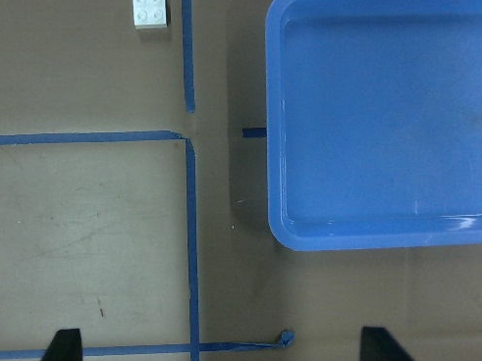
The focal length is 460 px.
the blue tray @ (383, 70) distance along gripper axis ... 0.340 meters
end effector lateral offset to the blue tray ... Right 0.192 meters
